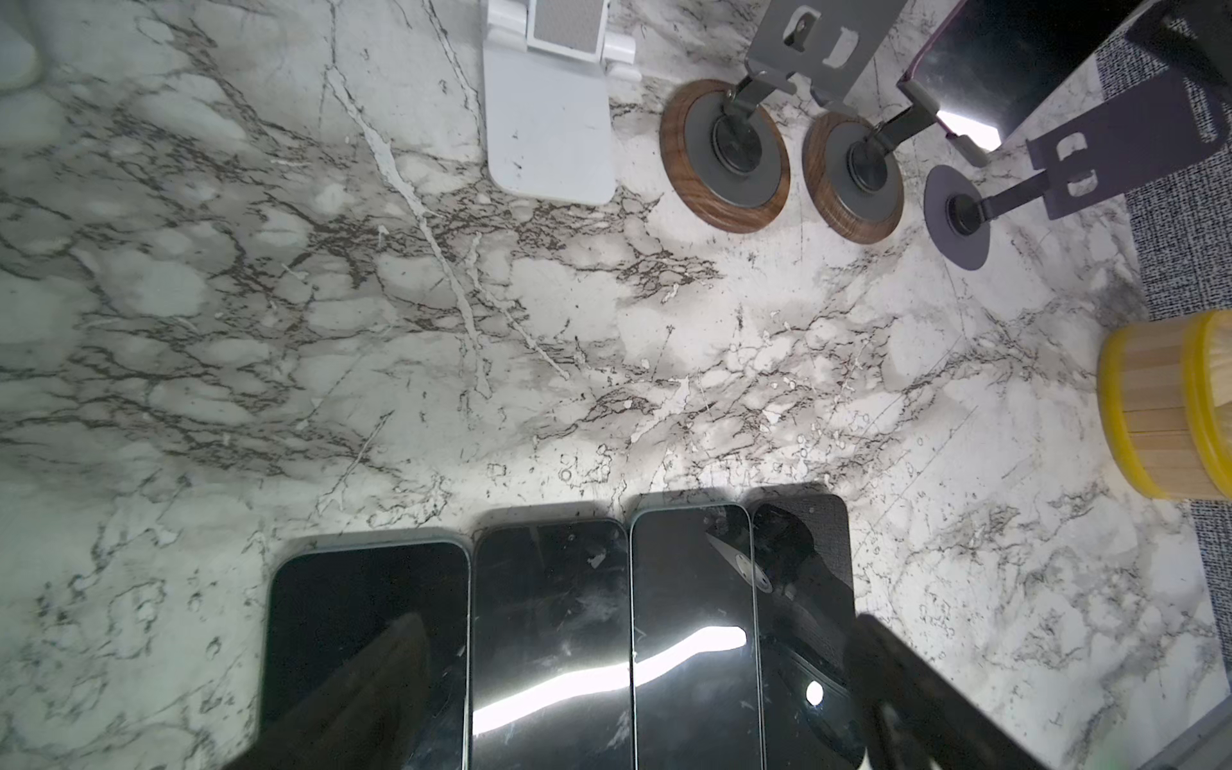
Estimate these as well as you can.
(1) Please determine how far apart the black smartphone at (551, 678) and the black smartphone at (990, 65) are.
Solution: 37.1 cm
